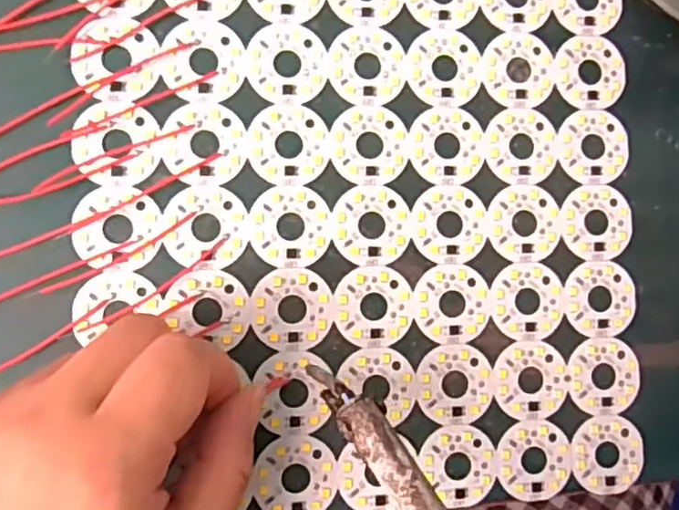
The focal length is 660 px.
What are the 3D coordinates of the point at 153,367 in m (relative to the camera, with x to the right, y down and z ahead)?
(-0.052, 0.032, 0.190)

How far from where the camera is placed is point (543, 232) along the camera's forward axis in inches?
10.22

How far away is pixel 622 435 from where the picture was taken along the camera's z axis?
26.0cm

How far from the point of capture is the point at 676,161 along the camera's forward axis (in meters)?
0.27

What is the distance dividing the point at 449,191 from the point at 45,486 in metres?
0.17

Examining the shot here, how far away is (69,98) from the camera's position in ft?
0.78

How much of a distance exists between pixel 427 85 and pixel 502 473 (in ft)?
0.50

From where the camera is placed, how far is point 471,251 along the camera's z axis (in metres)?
0.26

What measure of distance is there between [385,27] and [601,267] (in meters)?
0.13

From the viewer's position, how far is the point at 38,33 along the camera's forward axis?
0.780 feet

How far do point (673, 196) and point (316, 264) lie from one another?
151 mm

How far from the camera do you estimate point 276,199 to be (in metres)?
0.25

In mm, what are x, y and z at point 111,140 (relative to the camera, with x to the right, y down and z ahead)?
(-82, -42, 240)

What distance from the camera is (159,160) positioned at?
0.24 m

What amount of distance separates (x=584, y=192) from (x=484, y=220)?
44 mm

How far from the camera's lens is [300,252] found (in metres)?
0.25

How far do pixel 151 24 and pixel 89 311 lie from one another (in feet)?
0.35

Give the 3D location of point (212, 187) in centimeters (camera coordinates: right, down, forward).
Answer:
(-4.6, -2.5, 24.4)
